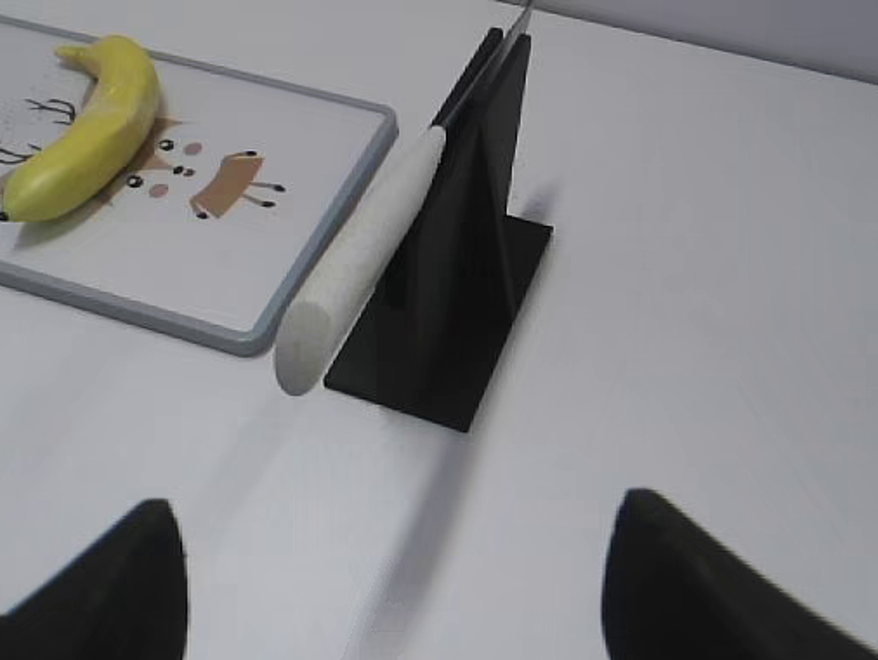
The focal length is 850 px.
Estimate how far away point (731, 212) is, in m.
0.516
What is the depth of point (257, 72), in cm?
59.2
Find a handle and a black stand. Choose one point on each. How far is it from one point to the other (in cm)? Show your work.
Handle: at (328, 303), depth ≈ 25.9 cm
Black stand: at (422, 351), depth ≈ 39.8 cm
Gap in the image plane ≈ 3.2 cm
Depth gap = 39.8 − 25.9 = 13.9 cm
Distance = √(gap in the image plane² + depth gap²) = √(3.2² + 13.9²) = 14.3 cm
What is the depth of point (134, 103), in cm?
51.2
